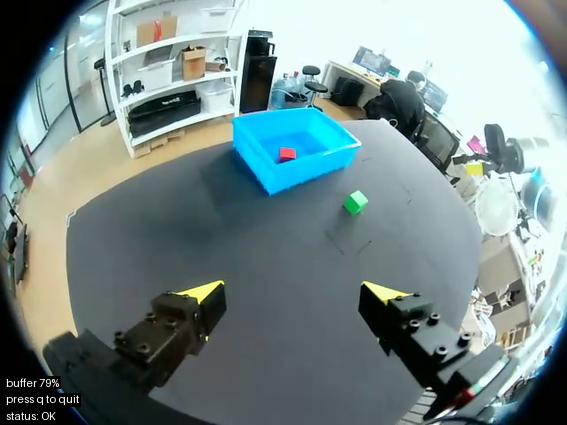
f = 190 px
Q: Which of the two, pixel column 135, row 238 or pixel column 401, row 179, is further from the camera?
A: pixel column 401, row 179
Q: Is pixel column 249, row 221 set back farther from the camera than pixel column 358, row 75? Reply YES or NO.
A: NO
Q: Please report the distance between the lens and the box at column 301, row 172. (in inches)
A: 12.5 inches
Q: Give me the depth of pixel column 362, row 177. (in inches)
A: 16.2 inches
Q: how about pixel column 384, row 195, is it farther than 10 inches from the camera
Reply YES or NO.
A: YES
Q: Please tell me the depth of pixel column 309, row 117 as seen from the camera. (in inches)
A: 16.8 inches
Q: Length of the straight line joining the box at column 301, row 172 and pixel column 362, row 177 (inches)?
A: 7.0 inches
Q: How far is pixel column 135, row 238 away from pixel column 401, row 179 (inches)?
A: 24.8 inches
